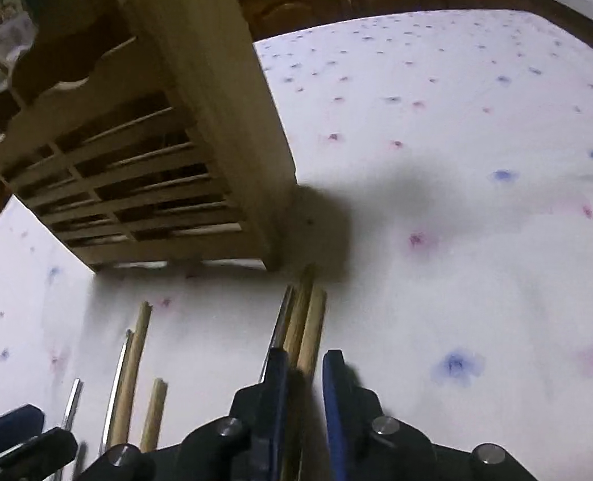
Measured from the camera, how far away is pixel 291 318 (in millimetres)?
142

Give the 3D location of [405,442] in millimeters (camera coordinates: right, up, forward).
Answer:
(25, -46, 69)

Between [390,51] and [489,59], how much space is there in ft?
0.318

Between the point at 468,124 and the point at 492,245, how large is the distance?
9.8 cm

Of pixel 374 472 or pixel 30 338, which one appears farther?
pixel 30 338

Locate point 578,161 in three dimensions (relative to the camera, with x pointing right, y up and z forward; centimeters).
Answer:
(15.9, 4.9, 14.8)

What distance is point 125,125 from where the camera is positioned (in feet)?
0.365

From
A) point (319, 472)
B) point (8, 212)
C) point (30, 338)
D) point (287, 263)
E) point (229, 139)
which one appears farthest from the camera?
point (8, 212)

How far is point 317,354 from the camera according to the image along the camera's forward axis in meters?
0.129

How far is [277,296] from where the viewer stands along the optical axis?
0.501ft

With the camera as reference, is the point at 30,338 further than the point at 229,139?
Yes

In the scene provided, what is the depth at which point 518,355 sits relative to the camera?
10.3cm

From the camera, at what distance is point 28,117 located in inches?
4.24

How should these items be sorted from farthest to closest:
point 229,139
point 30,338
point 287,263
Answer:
point 30,338
point 287,263
point 229,139

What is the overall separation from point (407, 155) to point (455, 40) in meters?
0.219

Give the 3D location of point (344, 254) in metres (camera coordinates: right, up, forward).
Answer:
(0.021, -0.006, 0.157)

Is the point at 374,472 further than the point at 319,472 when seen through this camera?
No

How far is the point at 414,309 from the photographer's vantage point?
5.08 inches

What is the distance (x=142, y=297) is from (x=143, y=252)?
0.025 metres

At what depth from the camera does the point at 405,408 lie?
105 mm

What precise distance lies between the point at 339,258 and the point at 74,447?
158 millimetres

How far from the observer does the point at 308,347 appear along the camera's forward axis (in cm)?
13.1

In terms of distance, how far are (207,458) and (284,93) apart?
287 mm
